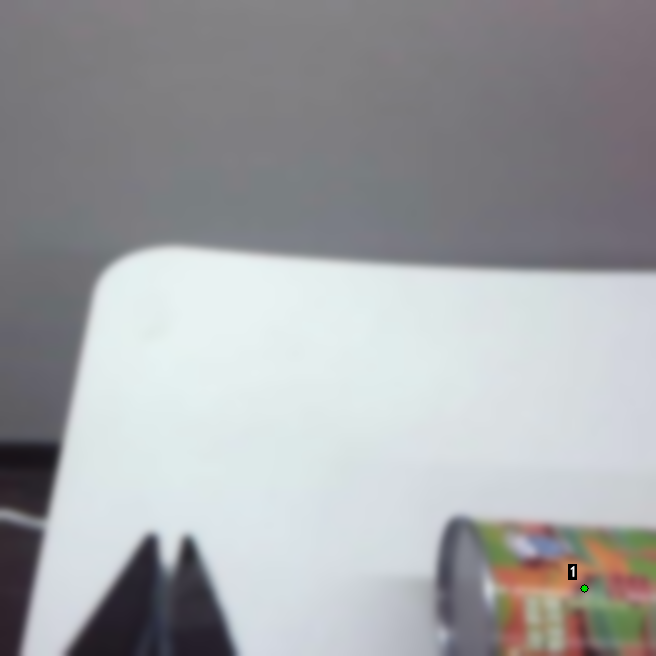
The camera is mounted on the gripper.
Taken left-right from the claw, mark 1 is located five inches right.
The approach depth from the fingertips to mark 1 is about four inches.
